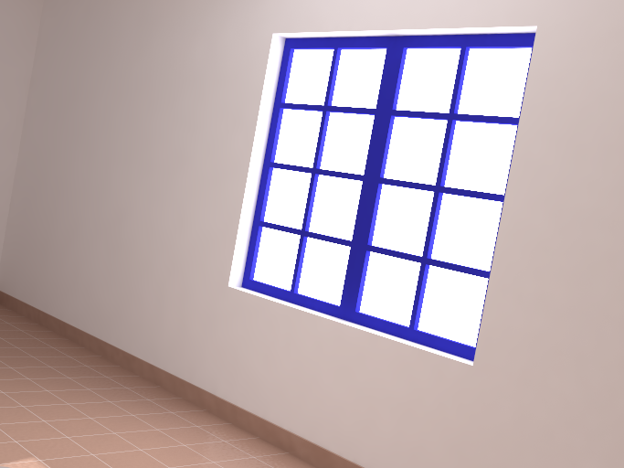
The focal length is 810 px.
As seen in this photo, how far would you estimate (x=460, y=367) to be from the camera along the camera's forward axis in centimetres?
339

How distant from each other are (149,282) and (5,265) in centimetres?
211

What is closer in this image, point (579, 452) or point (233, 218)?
point (579, 452)

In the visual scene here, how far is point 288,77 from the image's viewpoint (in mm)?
4586

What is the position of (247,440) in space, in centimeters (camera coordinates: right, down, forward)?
(-33, 106, 418)

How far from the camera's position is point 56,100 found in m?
6.38

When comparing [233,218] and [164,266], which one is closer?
[233,218]

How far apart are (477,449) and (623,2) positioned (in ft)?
6.10

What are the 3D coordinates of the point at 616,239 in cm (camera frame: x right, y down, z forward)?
(113, 2, 294)

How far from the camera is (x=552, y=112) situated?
3.19m

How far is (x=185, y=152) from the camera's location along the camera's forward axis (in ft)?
16.5

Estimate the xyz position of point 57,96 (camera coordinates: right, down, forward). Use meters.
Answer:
(-1.94, -1.05, 6.37)

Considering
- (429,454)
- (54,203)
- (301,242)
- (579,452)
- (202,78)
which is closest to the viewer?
(579,452)

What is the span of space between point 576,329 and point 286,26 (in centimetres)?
237

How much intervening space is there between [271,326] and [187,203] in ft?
3.59

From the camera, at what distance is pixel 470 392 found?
11.0ft

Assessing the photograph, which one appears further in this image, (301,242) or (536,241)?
(301,242)

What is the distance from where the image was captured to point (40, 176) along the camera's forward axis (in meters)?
6.44

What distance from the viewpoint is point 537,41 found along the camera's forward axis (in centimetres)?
328

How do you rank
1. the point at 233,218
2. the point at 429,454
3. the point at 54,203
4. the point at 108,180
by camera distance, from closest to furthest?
the point at 429,454 < the point at 233,218 < the point at 108,180 < the point at 54,203

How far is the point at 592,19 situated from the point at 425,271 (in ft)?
4.29

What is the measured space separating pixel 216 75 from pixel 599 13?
8.11 feet

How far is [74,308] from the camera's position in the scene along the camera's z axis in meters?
5.84
